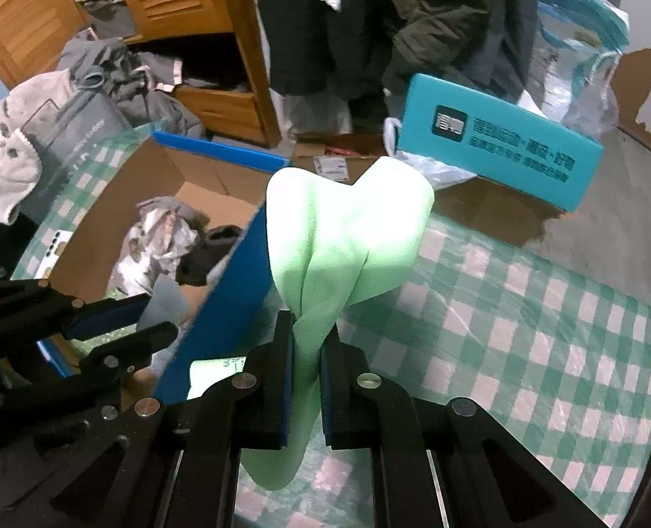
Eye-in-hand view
Range to the light green cloth at (346, 239)?
122 millimetres

is the teal box at (502, 144) closer than 900 millimetres to the camera
Return a boolean.
True

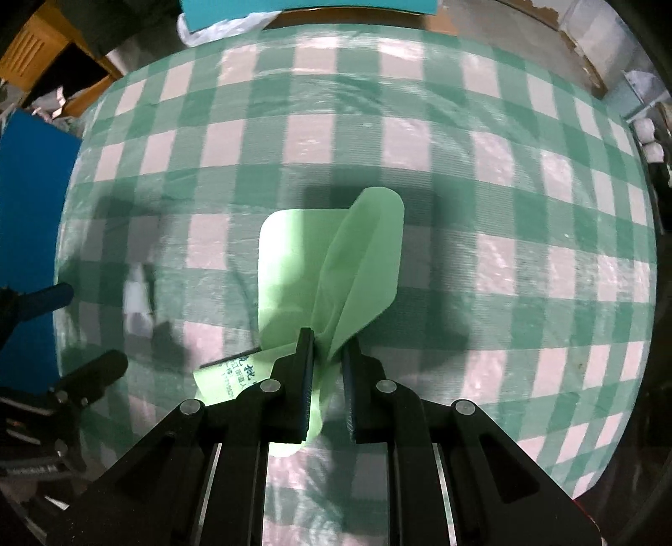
Range to the light green cloth at (331, 269)?
129 millimetres

is the spot at pixel (257, 189) closer than 200 millimetres to the camera
Return a boolean.
True

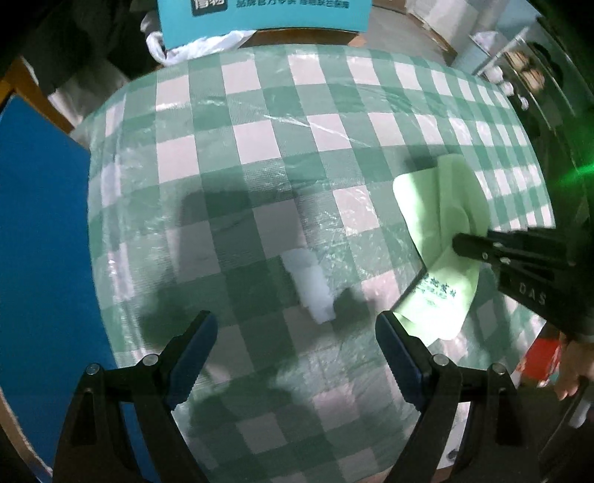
Range to the spot at pixel (292, 200)?
155 millimetres

is the spot at pixel (150, 233) closer than 70 millimetres to the camera
Return a boolean.
False

